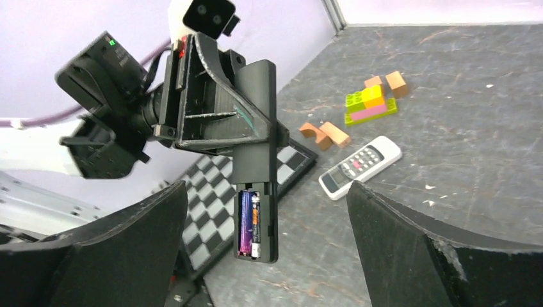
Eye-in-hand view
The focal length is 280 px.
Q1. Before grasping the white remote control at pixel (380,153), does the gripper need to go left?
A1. no

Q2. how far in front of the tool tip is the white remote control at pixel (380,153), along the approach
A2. 19.6 centimetres

